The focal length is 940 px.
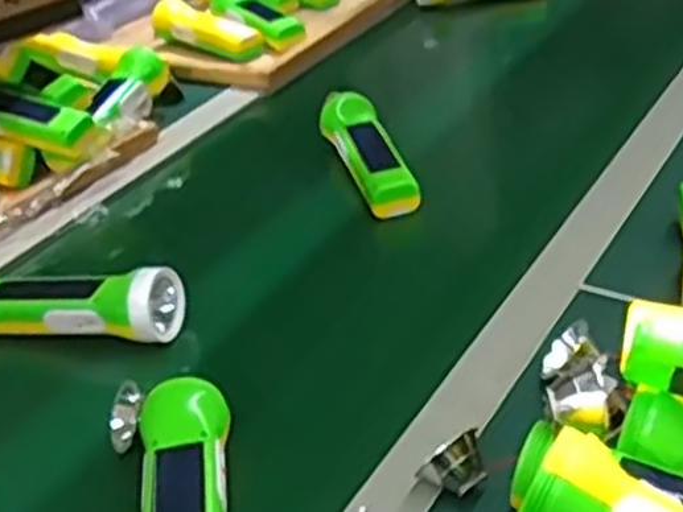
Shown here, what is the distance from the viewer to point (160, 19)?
1.187 metres

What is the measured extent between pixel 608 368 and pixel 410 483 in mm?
141

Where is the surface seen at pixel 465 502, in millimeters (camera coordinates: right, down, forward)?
(67, 133, 504)

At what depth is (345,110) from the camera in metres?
0.887

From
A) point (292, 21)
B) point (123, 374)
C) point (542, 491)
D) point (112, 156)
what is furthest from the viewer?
point (292, 21)

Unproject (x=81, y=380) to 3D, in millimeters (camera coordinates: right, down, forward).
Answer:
(-197, 94, 716)

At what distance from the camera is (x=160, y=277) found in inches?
26.40

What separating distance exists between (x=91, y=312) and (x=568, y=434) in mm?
369

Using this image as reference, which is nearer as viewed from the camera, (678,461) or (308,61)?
(678,461)

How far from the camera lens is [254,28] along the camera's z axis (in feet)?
3.704

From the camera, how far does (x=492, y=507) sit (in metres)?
0.495

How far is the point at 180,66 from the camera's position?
1.094 meters

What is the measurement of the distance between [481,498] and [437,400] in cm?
7.7

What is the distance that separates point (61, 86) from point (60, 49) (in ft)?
0.459

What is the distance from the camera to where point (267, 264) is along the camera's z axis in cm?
98.7

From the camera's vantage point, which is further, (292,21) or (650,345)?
(292,21)

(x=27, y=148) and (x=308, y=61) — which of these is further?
(x=308, y=61)

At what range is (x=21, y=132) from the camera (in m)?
0.870

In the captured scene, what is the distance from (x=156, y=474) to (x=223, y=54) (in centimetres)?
72.1

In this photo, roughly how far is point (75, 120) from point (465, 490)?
54.6 centimetres

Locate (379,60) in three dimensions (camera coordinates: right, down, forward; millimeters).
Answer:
(54, -275, 1310)

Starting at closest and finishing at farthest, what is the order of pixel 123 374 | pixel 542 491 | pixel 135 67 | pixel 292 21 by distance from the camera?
1. pixel 542 491
2. pixel 123 374
3. pixel 135 67
4. pixel 292 21

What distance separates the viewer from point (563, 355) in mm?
577
